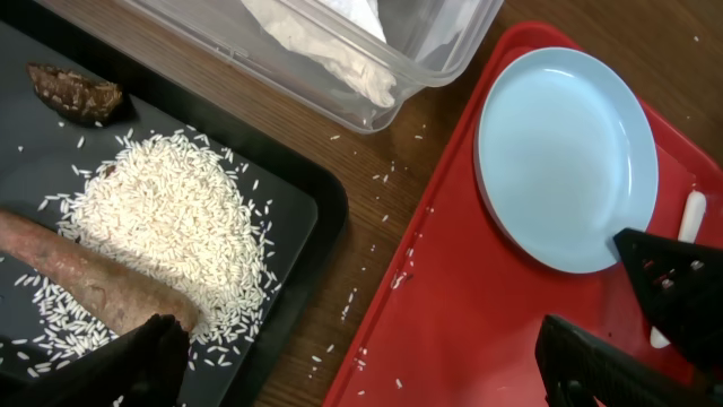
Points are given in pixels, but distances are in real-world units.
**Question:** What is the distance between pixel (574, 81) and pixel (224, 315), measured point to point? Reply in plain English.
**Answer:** Roughly 0.336 metres.

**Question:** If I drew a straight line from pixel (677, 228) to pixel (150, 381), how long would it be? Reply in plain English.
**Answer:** approx 0.444 metres

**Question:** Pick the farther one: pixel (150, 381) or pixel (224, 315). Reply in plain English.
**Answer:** Pixel (224, 315) is farther.

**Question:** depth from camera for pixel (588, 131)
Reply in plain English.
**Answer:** Close to 0.324 metres.

